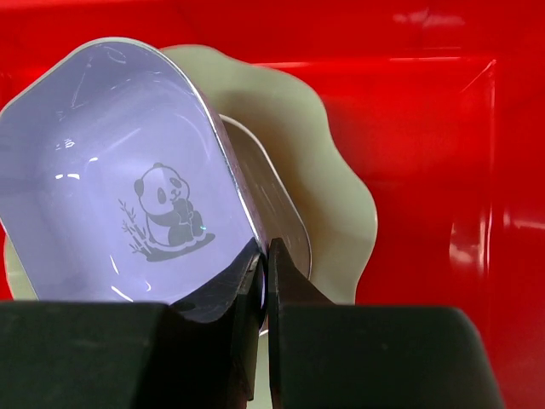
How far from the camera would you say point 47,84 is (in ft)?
0.507

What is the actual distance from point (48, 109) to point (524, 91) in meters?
0.260

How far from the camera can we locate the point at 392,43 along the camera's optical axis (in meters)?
0.213

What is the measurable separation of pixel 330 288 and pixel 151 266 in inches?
3.96

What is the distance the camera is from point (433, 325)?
0.032 metres

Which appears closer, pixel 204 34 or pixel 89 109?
pixel 89 109

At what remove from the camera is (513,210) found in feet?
0.649

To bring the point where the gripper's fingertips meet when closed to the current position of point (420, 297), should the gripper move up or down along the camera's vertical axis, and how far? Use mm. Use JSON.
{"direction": "down", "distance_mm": 46}

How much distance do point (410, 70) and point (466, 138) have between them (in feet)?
0.199

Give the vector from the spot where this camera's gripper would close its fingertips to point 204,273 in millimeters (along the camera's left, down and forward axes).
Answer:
(35, 19, 31)

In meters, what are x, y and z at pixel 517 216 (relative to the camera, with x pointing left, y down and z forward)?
(-0.140, 0.009, 0.195)

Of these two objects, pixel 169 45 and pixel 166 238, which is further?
pixel 169 45

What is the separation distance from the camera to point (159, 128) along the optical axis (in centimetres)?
17.3

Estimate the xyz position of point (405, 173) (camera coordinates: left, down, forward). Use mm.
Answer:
(-87, -20, 231)

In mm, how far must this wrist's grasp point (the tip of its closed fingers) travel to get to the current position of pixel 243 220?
25

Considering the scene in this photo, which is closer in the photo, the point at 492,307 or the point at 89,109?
the point at 89,109

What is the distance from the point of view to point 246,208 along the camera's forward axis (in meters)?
0.160

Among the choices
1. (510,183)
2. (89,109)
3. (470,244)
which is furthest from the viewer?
(470,244)

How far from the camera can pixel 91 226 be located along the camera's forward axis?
19.1 centimetres

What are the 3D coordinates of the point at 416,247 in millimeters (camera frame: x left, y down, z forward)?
(-93, 31, 227)

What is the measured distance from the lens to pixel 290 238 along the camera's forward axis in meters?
0.187

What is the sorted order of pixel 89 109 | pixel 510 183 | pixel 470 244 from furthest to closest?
1. pixel 470 244
2. pixel 510 183
3. pixel 89 109

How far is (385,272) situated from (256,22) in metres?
0.181

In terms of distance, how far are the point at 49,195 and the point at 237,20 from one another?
149mm

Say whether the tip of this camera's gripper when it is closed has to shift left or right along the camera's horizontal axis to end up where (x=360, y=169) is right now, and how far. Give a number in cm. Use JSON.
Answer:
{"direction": "right", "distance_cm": 6.3}

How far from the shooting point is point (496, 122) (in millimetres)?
215

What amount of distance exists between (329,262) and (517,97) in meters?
0.150
